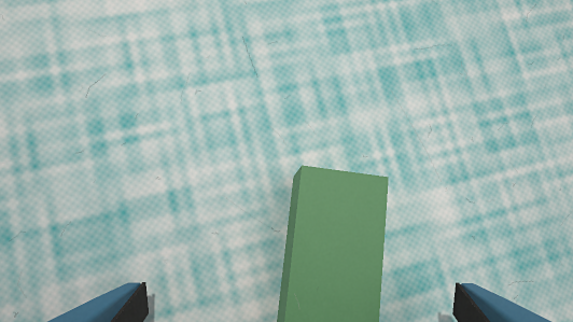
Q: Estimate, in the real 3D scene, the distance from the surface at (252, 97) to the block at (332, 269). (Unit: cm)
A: 6.2 cm
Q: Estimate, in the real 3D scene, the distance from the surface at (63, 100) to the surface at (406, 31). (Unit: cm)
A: 11.9 cm
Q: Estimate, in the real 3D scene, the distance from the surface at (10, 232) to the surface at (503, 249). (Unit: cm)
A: 15.6 cm
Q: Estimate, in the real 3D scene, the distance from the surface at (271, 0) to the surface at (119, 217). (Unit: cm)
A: 8.9 cm
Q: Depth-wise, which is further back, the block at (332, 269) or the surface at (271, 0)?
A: the surface at (271, 0)
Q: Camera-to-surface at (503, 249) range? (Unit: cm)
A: 12.5 cm
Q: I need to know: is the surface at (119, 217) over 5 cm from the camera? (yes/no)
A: yes
